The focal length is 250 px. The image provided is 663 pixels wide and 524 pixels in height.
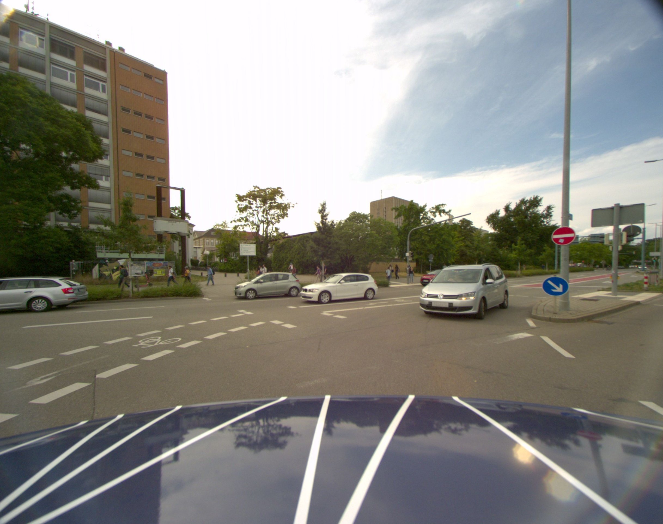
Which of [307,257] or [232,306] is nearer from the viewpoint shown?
[232,306]

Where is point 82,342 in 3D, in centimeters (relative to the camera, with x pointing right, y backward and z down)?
(-611, -593, 197)

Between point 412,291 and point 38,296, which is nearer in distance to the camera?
point 38,296

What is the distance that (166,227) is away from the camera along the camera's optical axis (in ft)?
93.2

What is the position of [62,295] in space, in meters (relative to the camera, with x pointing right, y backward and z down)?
(-11.43, -10.31, 1.43)

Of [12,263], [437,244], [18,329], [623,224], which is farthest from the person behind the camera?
[437,244]

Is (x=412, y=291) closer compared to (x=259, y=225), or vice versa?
(x=412, y=291)

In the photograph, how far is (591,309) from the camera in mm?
8502

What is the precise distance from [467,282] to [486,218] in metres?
71.3

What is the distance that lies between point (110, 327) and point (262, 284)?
6990 mm

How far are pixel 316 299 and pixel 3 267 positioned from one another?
37083 millimetres

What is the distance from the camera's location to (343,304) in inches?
464

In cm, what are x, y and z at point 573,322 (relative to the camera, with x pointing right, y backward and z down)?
(666, -684, 166)

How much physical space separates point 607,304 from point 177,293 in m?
20.2

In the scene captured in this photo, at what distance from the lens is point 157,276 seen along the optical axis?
22749 millimetres

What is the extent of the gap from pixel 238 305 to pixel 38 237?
20.2 m

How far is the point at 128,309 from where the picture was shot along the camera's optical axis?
11173 mm

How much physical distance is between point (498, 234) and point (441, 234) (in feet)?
127

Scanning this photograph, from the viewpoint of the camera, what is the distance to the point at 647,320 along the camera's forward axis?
7.34m

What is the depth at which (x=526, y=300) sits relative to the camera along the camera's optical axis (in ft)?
39.8

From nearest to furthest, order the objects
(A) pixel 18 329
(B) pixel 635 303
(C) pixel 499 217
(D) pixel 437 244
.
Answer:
(A) pixel 18 329 → (B) pixel 635 303 → (D) pixel 437 244 → (C) pixel 499 217

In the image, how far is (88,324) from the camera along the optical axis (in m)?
8.07

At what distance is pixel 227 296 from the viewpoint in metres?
16.0
